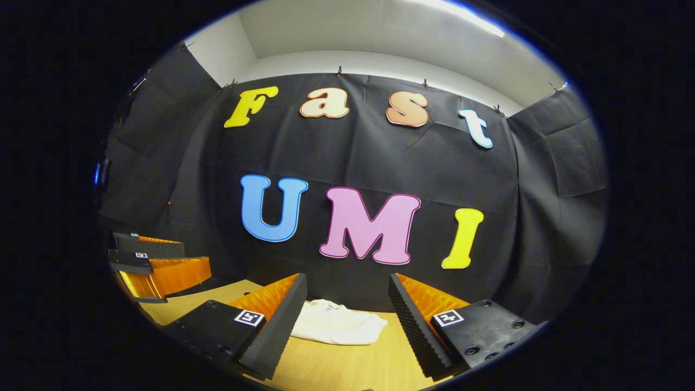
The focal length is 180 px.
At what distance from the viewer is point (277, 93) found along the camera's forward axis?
30.12 inches

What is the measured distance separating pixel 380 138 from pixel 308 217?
18.52 inches

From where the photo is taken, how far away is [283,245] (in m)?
0.675

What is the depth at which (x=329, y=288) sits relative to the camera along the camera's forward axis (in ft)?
2.153

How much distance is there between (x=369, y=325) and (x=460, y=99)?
1.365 meters

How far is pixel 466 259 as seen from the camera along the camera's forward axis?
0.579m

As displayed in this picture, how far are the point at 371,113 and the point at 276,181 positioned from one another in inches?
21.72

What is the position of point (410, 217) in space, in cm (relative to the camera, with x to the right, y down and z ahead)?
(23.2, 7.4, 61.7)

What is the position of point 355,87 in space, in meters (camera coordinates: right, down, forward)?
(0.037, -0.683, 0.741)

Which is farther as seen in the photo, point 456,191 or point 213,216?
point 213,216

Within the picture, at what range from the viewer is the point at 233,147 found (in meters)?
0.727

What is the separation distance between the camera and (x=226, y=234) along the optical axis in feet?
2.314

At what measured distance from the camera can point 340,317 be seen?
0.554m

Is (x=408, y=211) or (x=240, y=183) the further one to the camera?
(x=240, y=183)

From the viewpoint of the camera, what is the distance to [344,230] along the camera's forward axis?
0.642 meters

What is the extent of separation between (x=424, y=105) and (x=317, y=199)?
0.747 m

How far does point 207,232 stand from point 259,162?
492 millimetres

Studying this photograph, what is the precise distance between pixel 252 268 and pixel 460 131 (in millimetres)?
1284

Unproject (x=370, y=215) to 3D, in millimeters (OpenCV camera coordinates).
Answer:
(80, 67, 637)

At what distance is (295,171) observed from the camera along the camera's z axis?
686 mm
